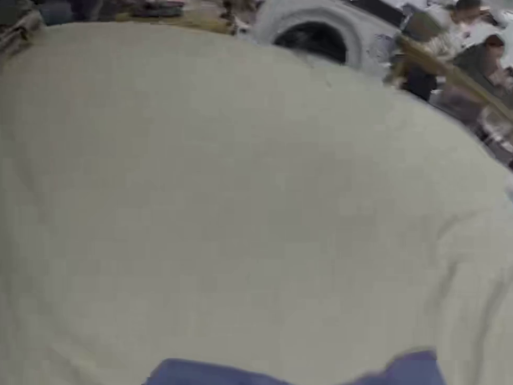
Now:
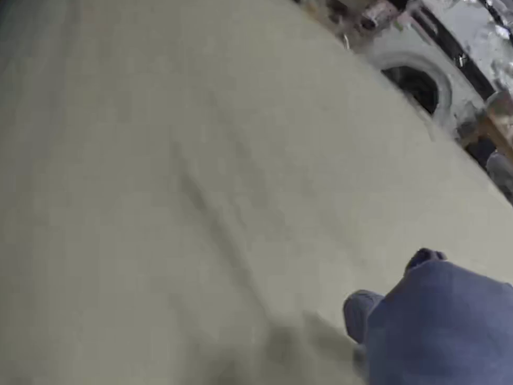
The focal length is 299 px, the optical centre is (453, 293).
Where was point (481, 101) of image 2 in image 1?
[394, 30]
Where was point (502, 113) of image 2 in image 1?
[427, 37]
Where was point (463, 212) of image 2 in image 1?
[350, 134]
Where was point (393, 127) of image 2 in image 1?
[245, 78]
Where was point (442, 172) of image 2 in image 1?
[324, 102]
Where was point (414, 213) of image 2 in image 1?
[239, 155]
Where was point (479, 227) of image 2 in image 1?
[381, 145]
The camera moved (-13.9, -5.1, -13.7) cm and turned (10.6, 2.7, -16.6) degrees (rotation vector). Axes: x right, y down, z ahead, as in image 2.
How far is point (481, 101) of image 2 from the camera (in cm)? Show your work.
In image 1: (394, 30)
Lens distortion: too large to triangulate
Depth ≈ 125.7 cm
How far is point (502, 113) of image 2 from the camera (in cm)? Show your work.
In image 1: (427, 37)
Lens distortion: too large to triangulate
Depth ≈ 169.8 cm
